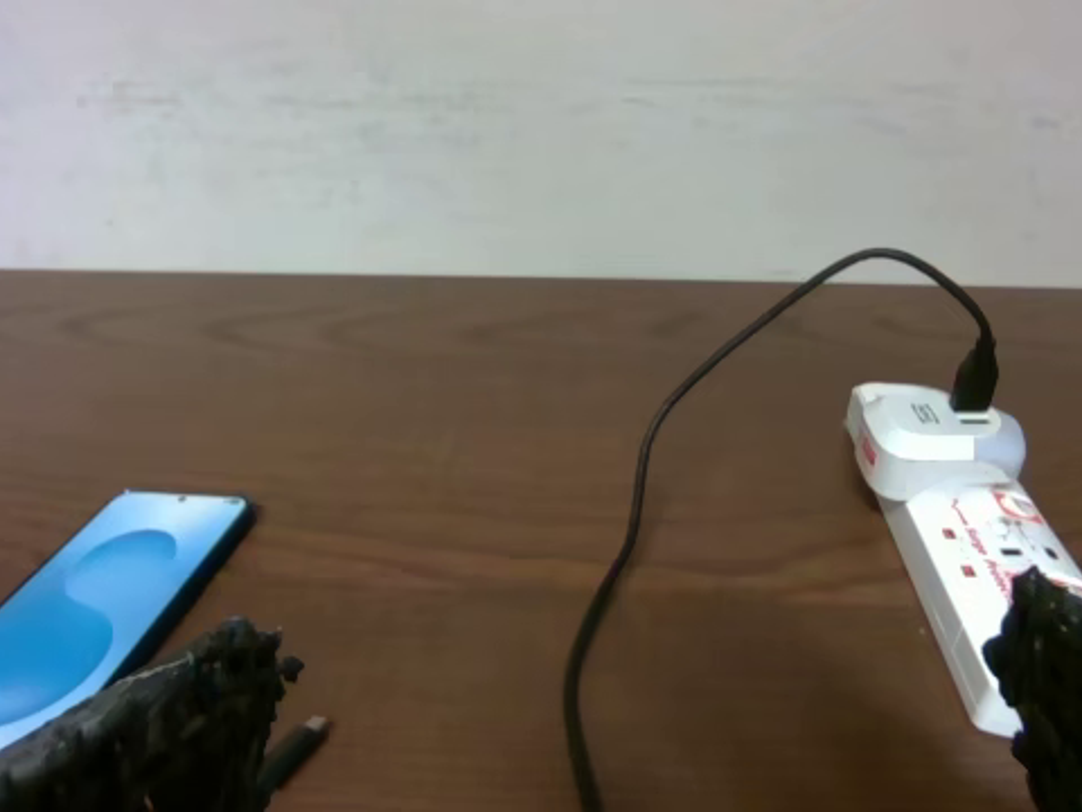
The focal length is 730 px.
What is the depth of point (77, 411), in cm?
44.6
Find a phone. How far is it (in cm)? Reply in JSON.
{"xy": [80, 628], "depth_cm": 29.4}
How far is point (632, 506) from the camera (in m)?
0.365
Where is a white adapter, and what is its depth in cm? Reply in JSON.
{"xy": [941, 459], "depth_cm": 33.5}
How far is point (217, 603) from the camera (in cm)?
31.6
